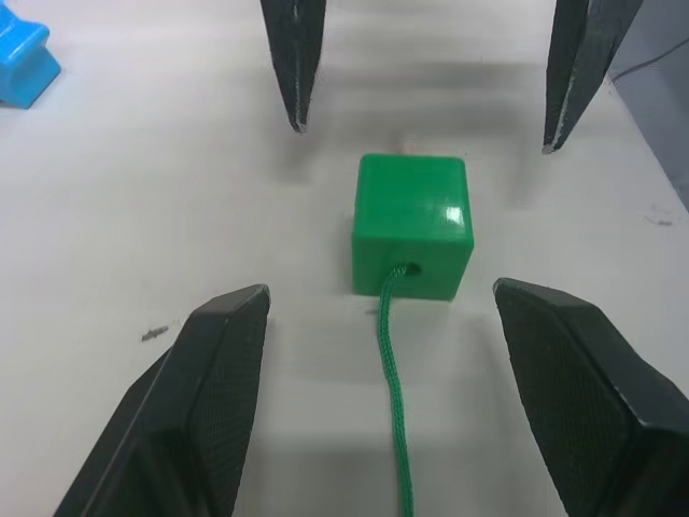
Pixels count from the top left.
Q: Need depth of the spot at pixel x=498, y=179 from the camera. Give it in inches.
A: 5.7in.
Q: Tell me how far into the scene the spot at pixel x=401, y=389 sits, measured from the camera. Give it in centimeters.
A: 10.5cm.
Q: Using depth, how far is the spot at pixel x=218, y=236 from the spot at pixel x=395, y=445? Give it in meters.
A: 0.080m.
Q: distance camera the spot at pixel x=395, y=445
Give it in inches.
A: 3.9in.
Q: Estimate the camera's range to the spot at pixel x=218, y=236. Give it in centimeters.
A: 13.3cm.
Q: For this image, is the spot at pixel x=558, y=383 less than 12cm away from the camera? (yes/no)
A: Yes.
